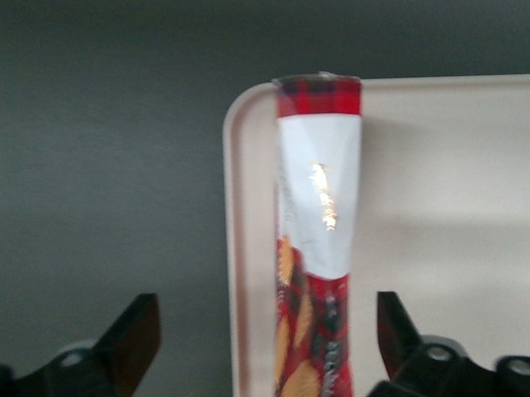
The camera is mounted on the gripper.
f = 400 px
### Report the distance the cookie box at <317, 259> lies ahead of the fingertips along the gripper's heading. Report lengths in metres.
0.022 metres

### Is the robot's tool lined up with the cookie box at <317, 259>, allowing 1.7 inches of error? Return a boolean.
True

